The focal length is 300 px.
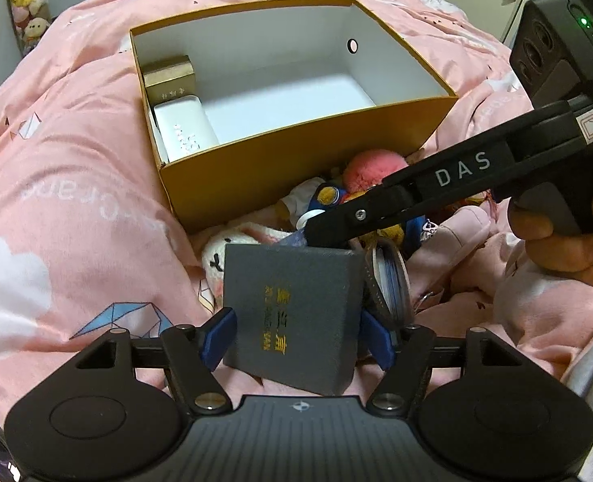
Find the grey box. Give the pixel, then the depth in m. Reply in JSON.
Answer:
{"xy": [293, 318], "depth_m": 0.133}

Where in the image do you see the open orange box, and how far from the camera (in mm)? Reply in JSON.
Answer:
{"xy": [298, 165], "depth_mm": 252}

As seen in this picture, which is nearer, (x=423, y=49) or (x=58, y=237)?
(x=58, y=237)

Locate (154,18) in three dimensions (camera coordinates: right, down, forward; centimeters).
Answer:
(-27.4, -42.8, 41.6)

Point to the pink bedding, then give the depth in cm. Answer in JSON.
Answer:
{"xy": [76, 213], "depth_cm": 16.4}

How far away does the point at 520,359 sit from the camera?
0.064 meters

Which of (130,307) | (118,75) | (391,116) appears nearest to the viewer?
(130,307)

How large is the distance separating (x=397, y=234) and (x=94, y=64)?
0.515 m

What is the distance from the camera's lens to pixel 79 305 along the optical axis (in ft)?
0.479

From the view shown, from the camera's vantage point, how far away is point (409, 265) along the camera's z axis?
22.7cm

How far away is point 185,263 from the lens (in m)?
0.238

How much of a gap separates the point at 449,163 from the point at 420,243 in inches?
5.80

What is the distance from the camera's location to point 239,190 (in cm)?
24.6

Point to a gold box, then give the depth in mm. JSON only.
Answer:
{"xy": [169, 76], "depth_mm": 283}

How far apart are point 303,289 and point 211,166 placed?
11.8 cm

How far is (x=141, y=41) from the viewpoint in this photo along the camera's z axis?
0.251 metres

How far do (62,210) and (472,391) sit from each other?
231mm

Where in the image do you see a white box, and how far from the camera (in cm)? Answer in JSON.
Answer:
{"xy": [185, 126], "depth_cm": 29.5}

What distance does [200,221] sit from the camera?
0.260 meters

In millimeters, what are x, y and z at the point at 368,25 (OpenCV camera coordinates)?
(95, -287, 320)

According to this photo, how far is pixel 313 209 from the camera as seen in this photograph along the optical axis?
0.846 feet

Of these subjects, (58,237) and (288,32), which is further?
(288,32)
